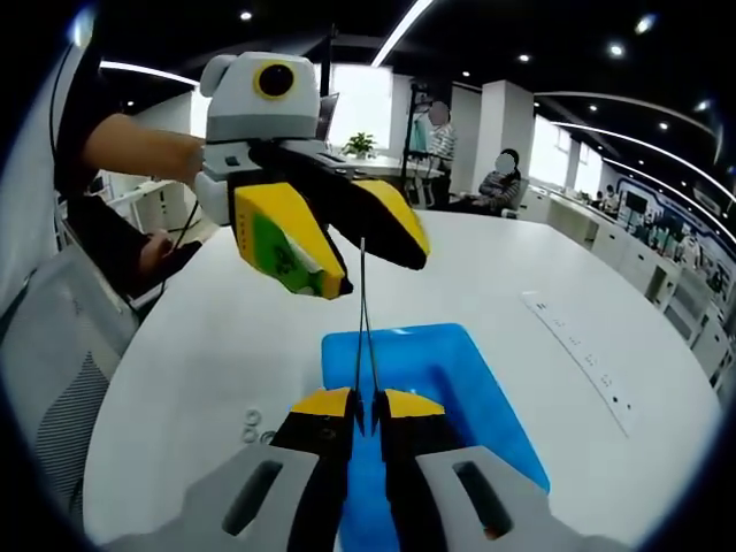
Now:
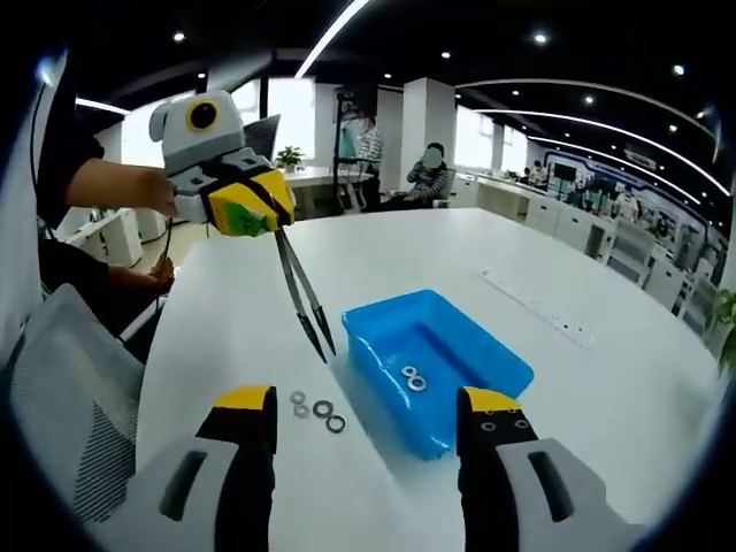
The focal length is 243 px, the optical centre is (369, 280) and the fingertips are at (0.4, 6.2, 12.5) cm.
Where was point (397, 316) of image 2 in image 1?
[407, 352]
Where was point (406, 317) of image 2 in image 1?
[422, 356]
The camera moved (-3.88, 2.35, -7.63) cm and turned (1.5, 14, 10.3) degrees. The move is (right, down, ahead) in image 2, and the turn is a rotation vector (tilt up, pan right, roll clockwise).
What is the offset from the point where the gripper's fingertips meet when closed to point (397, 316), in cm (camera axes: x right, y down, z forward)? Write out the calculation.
Match in image 1: (407, 352)
Lens distortion: small
Without the rotation = (407, 352) rotated by (-1.5, -14, -10.3) degrees = (360, 355)
Shift in y = 355 - 316 = 39 px
Pixels from centre = 355 - 280 = 75 px
Depth = (focal length * move down - pixels from centre * move ahead) / shift = (243 * 2.35 - 75 * (-7.63)) / 39 = (571.05 - (-572.25)) / 39 = 1143.3 / 39 = 29.3 cm
Right of the camera = (x - centre x) * depth / focal length = (397 - 369) * 29.3 / 243 = 3.4 cm
Down from the camera = (y - centre y) * depth / focal length = (316 - 280) * 29.3 / 243 = 4.3 cm
Offset = (right, down, depth) - fingertips = (3.4, 4.3, 29.3) - (0.4, 6.2, 12.5) = (3.0, -1.9, 16.8) cm
Would the fingertips close on that exact spot? no
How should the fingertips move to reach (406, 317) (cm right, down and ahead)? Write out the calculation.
Match in image 1: (422, 356)
Lens distortion: small
Without the rotation = (422, 356) rotated by (-1.5, -14, -10.3) degrees = (375, 355)
Shift in y = 355 - 317 = 38 px
Pixels from centre = 355 - 280 = 75 px
Depth = (focal length * move down - pixels from centre * move ahead) / shift = (243 * 2.35 - 75 * (-7.63)) / 38 = (571.05 - (-572.25)) / 38 = 1143.3 / 38 = 30.1 cm
Right of the camera = (x - centre x) * depth / focal length = (406 - 369) * 30.1 / 243 = 4.6 cm
Down from the camera = (y - centre y) * depth / focal length = (317 - 280) * 30.1 / 243 = 4.6 cm
Offset = (right, down, depth) - fingertips = (4.6, 4.6, 30.1) - (0.4, 6.2, 12.5) = (4.2, -1.6, 17.6) cm
Would the fingertips close on that exact spot? no
